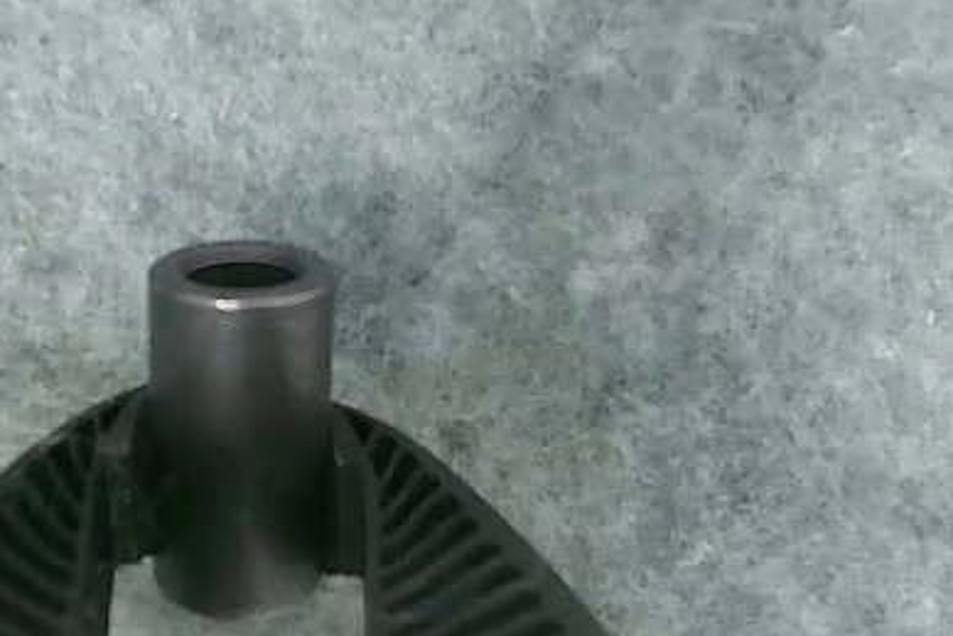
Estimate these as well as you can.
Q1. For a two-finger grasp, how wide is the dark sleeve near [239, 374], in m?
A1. 0.019 m

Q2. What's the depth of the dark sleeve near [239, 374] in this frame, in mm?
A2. 109 mm

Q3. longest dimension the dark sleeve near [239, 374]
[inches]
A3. 1.6 in

